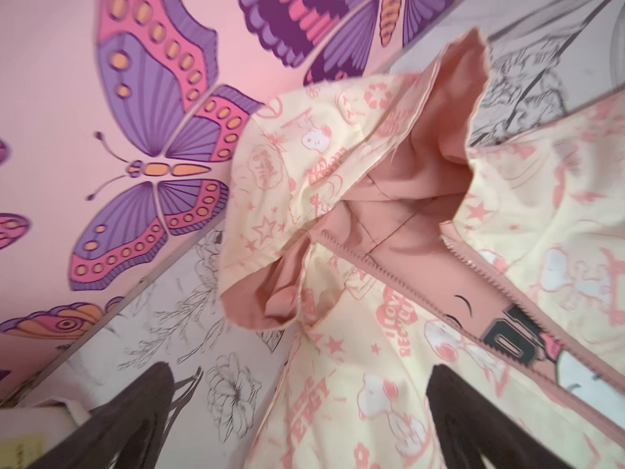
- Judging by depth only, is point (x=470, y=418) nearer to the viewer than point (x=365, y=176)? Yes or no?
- Yes.
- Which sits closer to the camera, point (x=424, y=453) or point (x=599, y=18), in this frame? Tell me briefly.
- It looks like point (x=424, y=453) is nearer.
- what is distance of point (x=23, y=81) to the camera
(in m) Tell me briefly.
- Looks like 0.188 m.
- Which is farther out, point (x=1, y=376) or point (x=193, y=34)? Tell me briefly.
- It's point (x=1, y=376).
